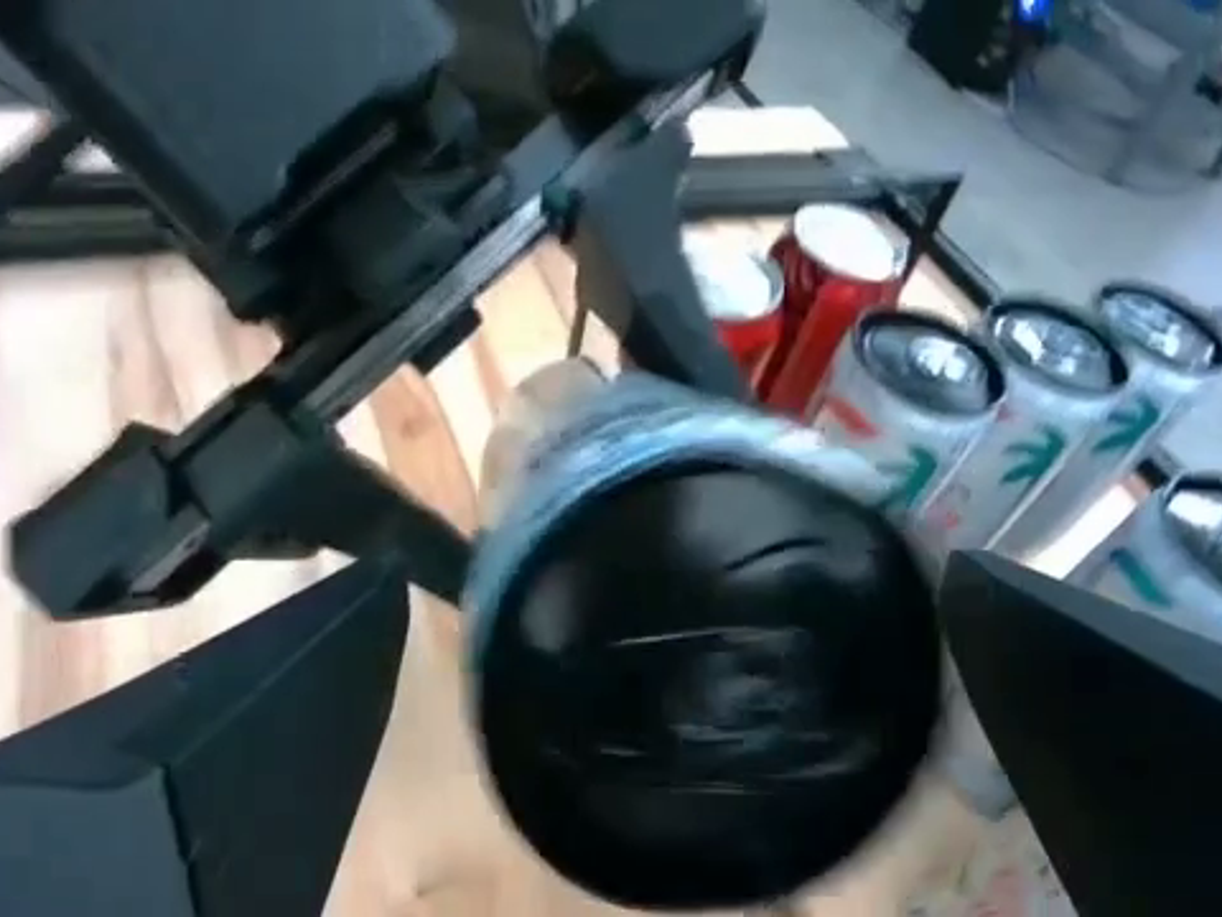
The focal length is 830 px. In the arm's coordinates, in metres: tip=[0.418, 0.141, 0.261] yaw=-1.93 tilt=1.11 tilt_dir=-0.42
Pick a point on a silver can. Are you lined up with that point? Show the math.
Silver can: at (907, 403)
Where the gripper would land if lowered vertically: (697, 595)
Error right in the image: about 0.091 m
Error up in the image: about 0.128 m
Image right, in the arm's axes = (cos(yaw), sin(yaw)) = (cos(-1.93), sin(-1.93)) = (-0.352, -0.936)
Image up, in the arm's axes = (-sin(yaw), cos(yaw)) = (0.936, -0.352)
Move = error right * image right + error up * image up = 0.091 * (-0.352, -0.936) + 0.128 * (0.936, -0.352) = (0.088, -0.130) m
Target = tip + move = (0.418, 0.141) + (0.088, -0.130) = (0.506, 0.011) m
Distance to move = sqrt(0.088^2 + (-0.130)^2) = 0.157 m
Lined up (within 0.02 m)? 0.157 >= 0.02, so no
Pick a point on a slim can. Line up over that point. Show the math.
Slim can: at (1047, 342)
Where the gripper would land if lowered vertically: (697, 595)
Error right in the image: about 0.156 m
Error up in the image: about 0.172 m
Image right, in the arm's axes = (cos(yaw), sin(yaw)) = (cos(-1.93), sin(-1.93)) = (-0.352, -0.936)
Image up, in the arm's axes = (-sin(yaw), cos(yaw)) = (0.936, -0.352)
Move = error right * image right + error up * image up = 0.156 * (-0.352, -0.936) + 0.172 * (0.936, -0.352) = (0.106, -0.207) m
Target = tip + move = (0.418, 0.141) + (0.106, -0.207) = (0.524, -0.066) m
Distance to move = sqrt(0.106^2 + (-0.207)^2) = 0.233 m
Lined up to begin with (within 0.02 m)? 0.233 >= 0.02, so no
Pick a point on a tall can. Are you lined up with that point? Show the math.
Tall can: at (1213, 561)
Where the gripper would land if lowered vertically: (697, 595)
Error right in the image: about 0.175 m
Error up in the image: about 0.078 m
Image right, in the arm's axes = (cos(yaw), sin(yaw)) = (cos(-1.93), sin(-1.93)) = (-0.352, -0.936)
Image up, in the arm's axes = (-sin(yaw), cos(yaw)) = (0.936, -0.352)
Move = error right * image right + error up * image up = 0.175 * (-0.352, -0.936) + 0.078 * (0.936, -0.352) = (0.011, -0.191) m
Target = tip + move = (0.418, 0.141) + (0.011, -0.191) = (0.429, -0.050) m
Distance to move = sqrt(0.011^2 + (-0.191)^2) = 0.191 m
Lined up (within 0.02 m)? 0.191 >= 0.02, so no
